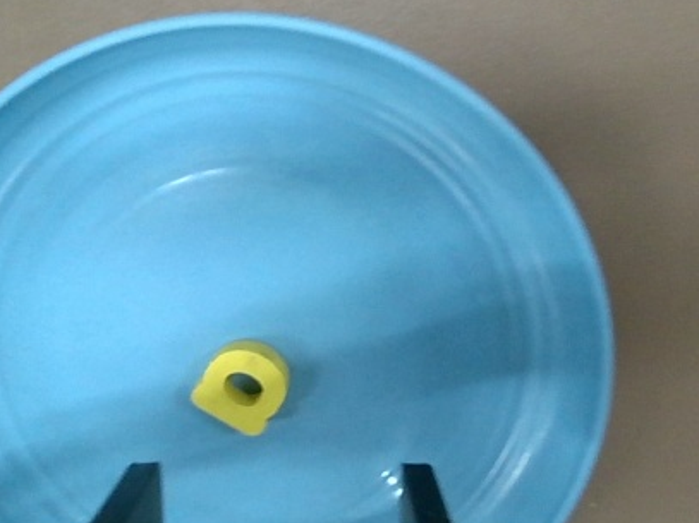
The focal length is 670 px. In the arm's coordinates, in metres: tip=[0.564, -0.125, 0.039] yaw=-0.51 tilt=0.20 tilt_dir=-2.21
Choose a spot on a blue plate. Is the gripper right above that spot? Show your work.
Blue plate: pixel (24, 220)
Going straight down, the gripper lands at: (290, 415)
Gap right in the image ≈ -0.071 m
Gap up in the image ≈ 0.063 m
Image right, in the arm's axes = (cos(yaw), sin(yaw)) = (cos(-0.51), sin(-0.51)) = (0.873, -0.488)
Image up, in the arm's axes = (-sin(yaw), cos(yaw)) = (0.488, 0.873)
Move = gap right × image right + gap up × image up = -0.071 × (0.873, -0.488) + 0.063 × (0.488, 0.873) = (-0.031, 0.090) m
New position = tip + move = (0.564, -0.125) + (-0.031, 0.090) = (0.533, -0.035) m
Distance to move = √((-0.031)² + 0.090²) = 0.095 m
Lined up (within 0.02 m)? 0.095 ≥ 0.02, so no
